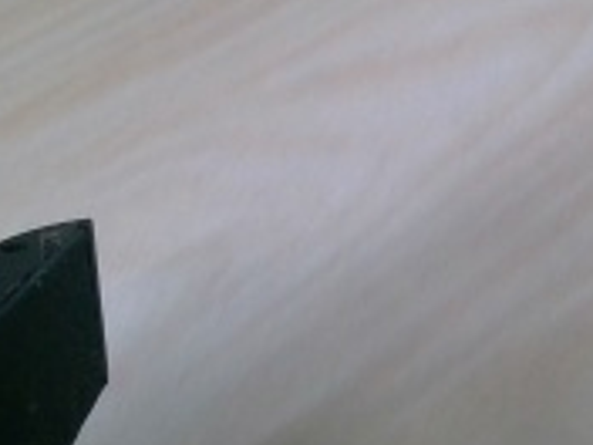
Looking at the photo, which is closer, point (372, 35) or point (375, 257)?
point (375, 257)

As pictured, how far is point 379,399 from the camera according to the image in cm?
12.8

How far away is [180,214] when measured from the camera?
0.15 m

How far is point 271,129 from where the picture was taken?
0.510 feet

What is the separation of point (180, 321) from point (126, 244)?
0.067 feet

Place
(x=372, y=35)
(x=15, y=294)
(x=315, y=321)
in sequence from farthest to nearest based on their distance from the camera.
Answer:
(x=372, y=35) > (x=315, y=321) > (x=15, y=294)

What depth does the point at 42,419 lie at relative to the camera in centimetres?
8.6

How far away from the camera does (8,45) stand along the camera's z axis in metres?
0.18

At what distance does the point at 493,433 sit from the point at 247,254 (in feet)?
0.18

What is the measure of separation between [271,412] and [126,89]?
3.12 inches

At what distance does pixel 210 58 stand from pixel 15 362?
0.330 ft

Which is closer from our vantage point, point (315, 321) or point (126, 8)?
point (315, 321)

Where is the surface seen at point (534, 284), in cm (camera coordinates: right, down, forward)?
(4.4, 1.2, 13.3)

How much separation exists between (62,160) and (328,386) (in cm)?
7.5

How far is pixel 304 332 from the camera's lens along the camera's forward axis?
0.14 meters

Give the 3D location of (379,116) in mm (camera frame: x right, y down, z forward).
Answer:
(18, -22, 153)

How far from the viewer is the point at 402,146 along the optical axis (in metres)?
0.15

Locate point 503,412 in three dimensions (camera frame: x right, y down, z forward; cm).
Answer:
(3.6, 3.3, 12.4)

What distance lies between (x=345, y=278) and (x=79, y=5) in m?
0.10

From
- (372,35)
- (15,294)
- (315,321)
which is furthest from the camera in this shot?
(372,35)

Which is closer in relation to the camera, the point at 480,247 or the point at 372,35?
the point at 480,247

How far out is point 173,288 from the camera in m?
0.14

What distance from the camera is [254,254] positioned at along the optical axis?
144 millimetres
